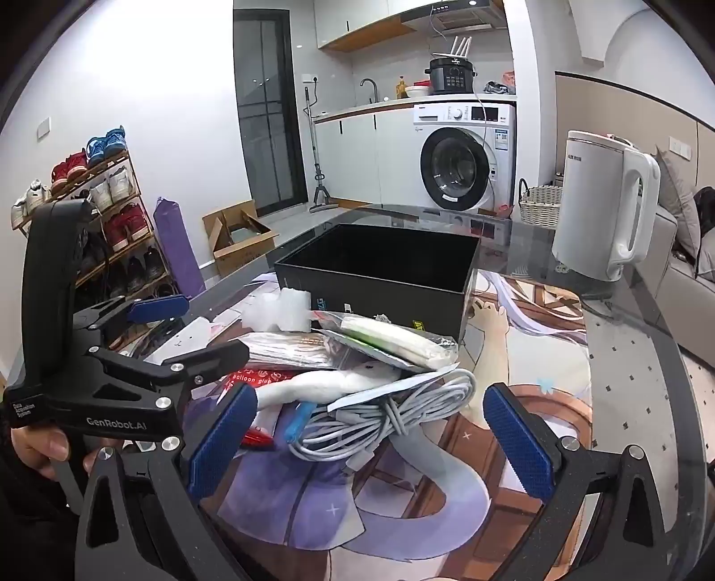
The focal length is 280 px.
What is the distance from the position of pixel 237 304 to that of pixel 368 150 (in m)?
1.912

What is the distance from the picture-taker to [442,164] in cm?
141.0

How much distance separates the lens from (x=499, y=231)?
20.16 inches

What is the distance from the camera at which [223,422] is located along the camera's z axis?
7.8 centimetres

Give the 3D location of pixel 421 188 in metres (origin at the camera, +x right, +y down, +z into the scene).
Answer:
(0.330, -0.795, 1.656)

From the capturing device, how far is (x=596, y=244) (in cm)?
30.5

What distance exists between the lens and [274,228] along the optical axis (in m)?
2.107

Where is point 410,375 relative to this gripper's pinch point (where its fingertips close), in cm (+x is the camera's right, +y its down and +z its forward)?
(2.4, 0.5, 4.0)

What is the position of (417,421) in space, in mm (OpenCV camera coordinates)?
(31, 75, 172)

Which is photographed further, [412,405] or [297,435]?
[412,405]

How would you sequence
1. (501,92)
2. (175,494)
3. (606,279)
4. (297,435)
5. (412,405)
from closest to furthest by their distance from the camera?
(175,494) < (297,435) < (412,405) < (606,279) < (501,92)

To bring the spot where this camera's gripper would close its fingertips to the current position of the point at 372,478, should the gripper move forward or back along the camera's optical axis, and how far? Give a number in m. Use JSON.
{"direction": "forward", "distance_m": 0.022}

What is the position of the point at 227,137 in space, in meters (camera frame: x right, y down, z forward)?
(-0.815, -0.975, 1.173)

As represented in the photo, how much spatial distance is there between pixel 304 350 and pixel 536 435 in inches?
6.67

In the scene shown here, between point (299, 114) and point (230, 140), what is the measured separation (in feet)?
3.574

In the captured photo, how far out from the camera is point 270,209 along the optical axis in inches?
88.11

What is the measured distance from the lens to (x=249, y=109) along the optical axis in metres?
1.661

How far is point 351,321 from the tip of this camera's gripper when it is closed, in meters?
0.067

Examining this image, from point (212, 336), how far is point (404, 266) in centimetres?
24.3

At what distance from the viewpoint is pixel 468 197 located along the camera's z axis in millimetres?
1292

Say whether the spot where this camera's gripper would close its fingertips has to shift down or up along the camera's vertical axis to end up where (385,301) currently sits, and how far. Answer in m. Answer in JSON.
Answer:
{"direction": "up", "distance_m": 0.042}

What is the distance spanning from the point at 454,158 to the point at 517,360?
154.9 cm

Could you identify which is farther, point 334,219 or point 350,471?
point 334,219

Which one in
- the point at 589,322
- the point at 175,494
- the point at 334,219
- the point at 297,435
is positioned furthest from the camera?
the point at 589,322

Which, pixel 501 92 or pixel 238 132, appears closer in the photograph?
pixel 501 92

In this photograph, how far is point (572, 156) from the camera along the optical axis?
28.3 cm

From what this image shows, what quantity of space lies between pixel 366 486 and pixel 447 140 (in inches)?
60.80
